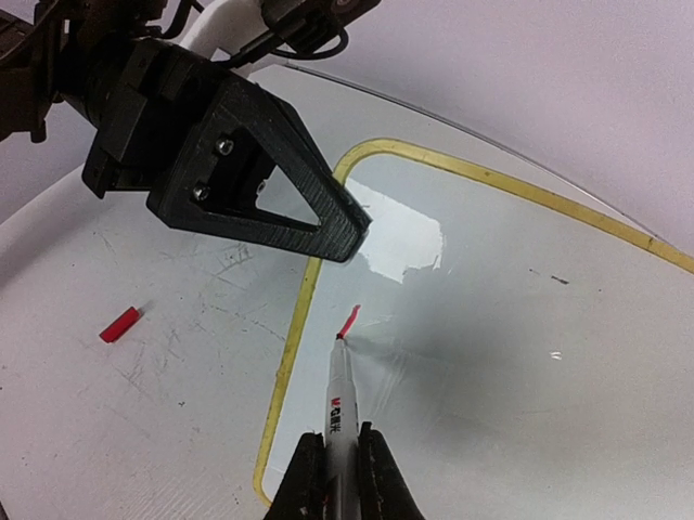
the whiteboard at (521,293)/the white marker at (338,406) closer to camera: the white marker
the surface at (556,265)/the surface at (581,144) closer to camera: the surface at (556,265)
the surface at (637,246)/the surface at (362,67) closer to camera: the surface at (637,246)
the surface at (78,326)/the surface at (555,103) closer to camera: the surface at (78,326)
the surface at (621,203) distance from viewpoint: 17.1 in
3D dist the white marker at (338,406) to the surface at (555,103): 20.2 in
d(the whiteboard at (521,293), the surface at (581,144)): 17.8 in
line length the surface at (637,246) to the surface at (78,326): 16.1 in
